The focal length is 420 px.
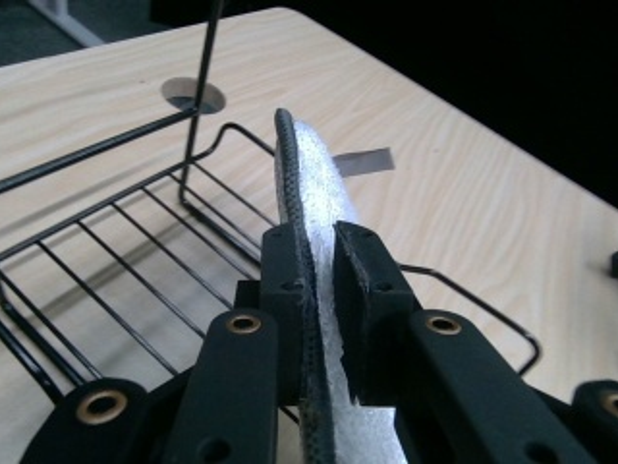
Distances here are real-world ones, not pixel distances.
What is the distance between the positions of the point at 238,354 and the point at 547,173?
465mm

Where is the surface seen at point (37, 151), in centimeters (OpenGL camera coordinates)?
(-15.5, 4.6, -22.8)

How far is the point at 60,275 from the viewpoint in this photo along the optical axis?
187 mm

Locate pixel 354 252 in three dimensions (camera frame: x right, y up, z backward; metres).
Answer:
(0.010, -0.004, -0.091)

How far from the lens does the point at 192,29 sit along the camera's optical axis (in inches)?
15.23

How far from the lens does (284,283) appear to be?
8.0 cm

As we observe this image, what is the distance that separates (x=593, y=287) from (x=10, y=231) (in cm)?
39.4

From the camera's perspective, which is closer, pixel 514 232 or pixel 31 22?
pixel 514 232

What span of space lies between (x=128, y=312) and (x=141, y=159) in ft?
0.352

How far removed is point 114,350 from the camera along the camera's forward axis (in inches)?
6.86

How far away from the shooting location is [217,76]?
13.79 inches

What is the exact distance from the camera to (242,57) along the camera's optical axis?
38.7 cm

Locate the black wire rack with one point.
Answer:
(112,240)

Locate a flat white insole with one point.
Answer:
[319,178]

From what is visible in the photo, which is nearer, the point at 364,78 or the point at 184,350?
the point at 184,350

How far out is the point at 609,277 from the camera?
1.160 ft

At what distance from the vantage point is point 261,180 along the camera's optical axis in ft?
0.918

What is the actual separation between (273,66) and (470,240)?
23.5 centimetres

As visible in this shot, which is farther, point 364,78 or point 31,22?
point 31,22
